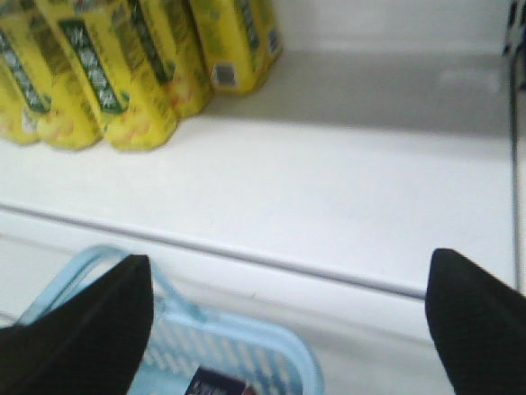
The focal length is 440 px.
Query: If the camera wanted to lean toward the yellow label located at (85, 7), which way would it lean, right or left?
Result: Left.
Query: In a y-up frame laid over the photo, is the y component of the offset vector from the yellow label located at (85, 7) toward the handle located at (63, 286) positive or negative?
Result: Negative.
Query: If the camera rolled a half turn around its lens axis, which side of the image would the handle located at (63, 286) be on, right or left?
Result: Right.
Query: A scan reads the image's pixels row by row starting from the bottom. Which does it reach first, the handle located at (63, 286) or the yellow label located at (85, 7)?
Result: The handle.
